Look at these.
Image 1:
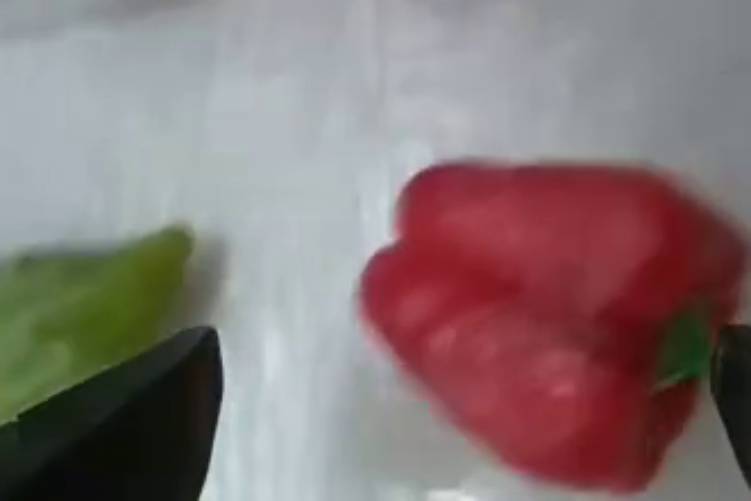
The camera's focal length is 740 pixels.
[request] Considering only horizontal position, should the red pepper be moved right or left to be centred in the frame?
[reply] left
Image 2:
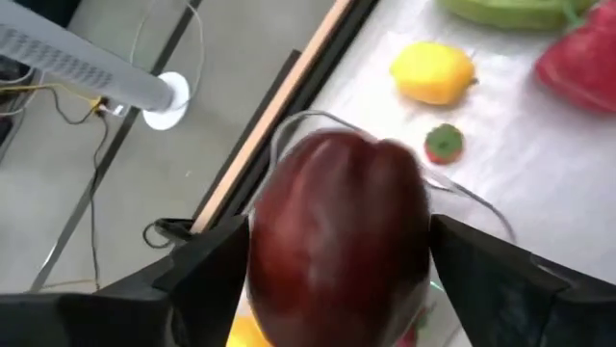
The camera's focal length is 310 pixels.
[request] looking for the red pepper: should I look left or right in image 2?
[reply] right
